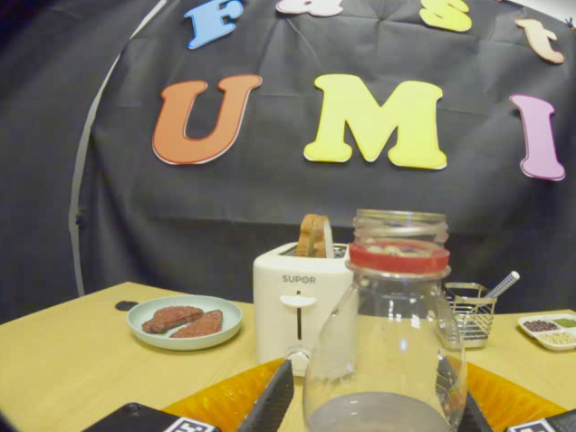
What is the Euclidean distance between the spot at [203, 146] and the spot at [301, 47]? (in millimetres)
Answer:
approx. 424 mm
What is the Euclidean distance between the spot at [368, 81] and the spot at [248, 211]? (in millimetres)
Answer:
approx. 489 mm
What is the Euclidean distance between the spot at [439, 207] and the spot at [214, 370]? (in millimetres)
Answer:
approx. 590 mm
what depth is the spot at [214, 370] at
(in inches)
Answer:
approx. 12.9 in
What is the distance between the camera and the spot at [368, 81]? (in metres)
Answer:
approx. 0.695 m
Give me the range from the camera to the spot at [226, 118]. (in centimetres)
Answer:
approx. 75.5 cm
